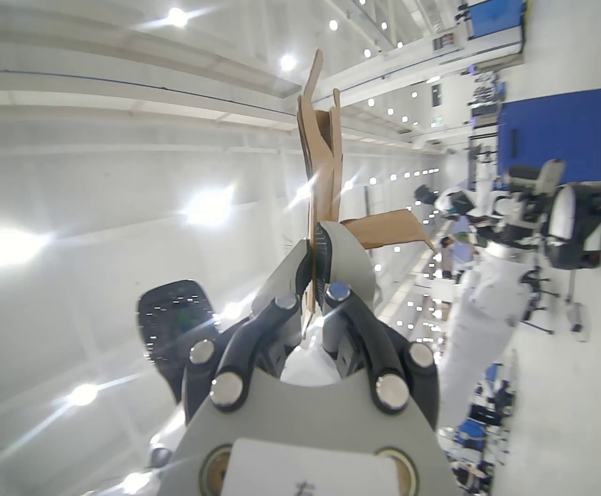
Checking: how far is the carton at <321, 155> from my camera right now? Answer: about 0.13 m
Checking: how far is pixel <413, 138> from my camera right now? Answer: about 7.13 m
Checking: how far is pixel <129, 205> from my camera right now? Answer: about 3.34 m
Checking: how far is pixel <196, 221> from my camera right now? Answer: about 3.94 m
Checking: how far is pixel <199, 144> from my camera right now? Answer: about 3.96 m
